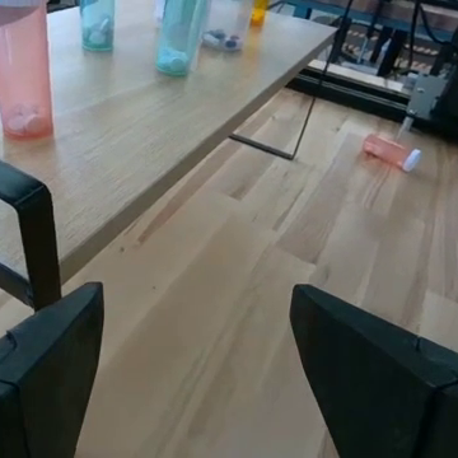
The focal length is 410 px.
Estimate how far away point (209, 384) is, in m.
0.261
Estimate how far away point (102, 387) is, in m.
0.253
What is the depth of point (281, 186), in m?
0.443
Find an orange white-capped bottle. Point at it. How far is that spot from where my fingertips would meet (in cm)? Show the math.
Where the fingertips would meet: at (206, 304), depth: about 11.0 cm
Orange white-capped bottle: at (389, 152), depth: about 50.4 cm
Ahead = object depth - fingertip depth = 50.4 - 11.0 = 39.4 cm
Right of the fingertips: about 26.3 cm
Down from the fingertips: about -11.8 cm
Total distance = sqrt(ahead^2 + right^2 + down^2) = sqrt(39.4^2 + 26.3^2 + (-11.8)^2) = 48.8 cm
